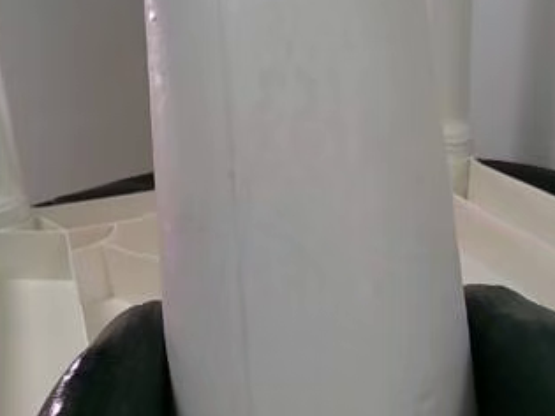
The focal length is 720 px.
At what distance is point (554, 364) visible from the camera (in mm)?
68

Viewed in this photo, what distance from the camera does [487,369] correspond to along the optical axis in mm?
75

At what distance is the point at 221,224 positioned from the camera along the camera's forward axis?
7.4 cm

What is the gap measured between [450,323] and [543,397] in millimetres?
14

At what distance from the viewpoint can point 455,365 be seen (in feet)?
0.25

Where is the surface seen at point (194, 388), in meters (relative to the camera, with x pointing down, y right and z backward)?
(0.019, -0.009, -0.073)

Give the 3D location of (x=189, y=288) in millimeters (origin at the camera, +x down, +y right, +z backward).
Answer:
(9, -10, -76)

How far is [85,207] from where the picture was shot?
1.528 ft

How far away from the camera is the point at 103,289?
1.281 feet

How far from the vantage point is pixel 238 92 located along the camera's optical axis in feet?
0.25

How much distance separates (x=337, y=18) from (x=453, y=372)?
3.9cm

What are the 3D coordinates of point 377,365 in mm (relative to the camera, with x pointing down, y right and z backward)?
(16, 10, -70)

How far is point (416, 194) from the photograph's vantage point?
0.08 meters

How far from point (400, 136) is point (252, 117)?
1.6 centimetres

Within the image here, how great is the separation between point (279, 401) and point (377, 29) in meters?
0.04

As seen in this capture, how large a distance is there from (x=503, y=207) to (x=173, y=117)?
17.55 inches

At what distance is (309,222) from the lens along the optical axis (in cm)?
7.2
